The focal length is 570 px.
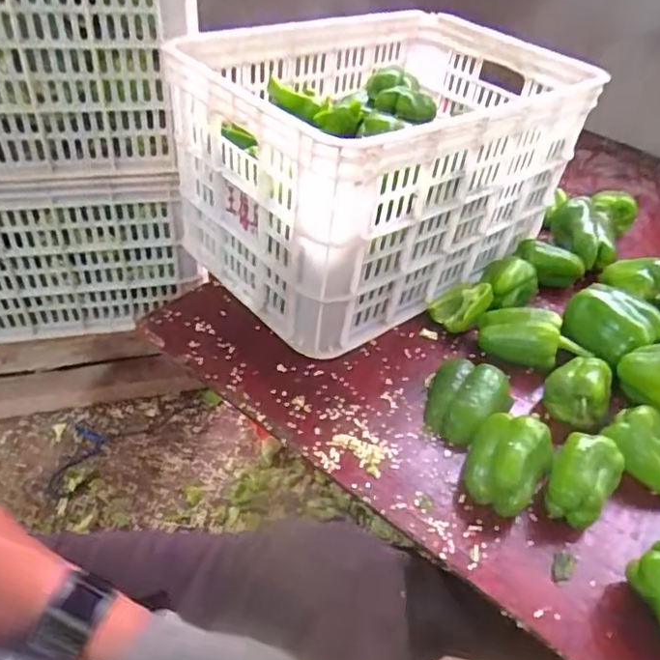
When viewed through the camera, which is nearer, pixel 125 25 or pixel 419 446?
pixel 419 446

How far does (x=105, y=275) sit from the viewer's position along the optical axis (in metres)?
0.93

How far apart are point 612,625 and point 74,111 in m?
0.84

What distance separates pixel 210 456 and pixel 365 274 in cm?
51.3

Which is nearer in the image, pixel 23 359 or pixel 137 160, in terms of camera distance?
pixel 137 160

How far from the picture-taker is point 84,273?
2.997ft

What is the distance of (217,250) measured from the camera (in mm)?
797

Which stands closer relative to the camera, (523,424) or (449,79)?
(523,424)

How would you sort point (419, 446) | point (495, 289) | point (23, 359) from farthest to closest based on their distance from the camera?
point (23, 359), point (495, 289), point (419, 446)

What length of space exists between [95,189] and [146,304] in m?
0.22

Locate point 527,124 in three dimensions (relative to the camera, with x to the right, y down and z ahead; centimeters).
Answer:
(24.2, -25.3, 70.4)

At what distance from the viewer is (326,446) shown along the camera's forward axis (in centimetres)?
62.3

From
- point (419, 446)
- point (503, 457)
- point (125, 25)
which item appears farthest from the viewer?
point (125, 25)

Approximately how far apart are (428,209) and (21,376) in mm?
811

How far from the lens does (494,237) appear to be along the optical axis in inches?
32.28

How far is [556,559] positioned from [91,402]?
835 mm

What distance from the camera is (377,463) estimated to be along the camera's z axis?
61.1 centimetres

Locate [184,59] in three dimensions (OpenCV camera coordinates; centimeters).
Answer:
(-17.0, -31.5, 66.9)

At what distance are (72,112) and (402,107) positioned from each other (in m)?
0.43

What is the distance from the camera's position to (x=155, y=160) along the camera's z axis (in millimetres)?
824

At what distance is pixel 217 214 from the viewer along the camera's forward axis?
77.7cm

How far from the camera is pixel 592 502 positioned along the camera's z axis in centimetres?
56.6

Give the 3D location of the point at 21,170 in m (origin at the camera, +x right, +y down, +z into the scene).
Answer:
(-0.419, -0.216, 0.782)
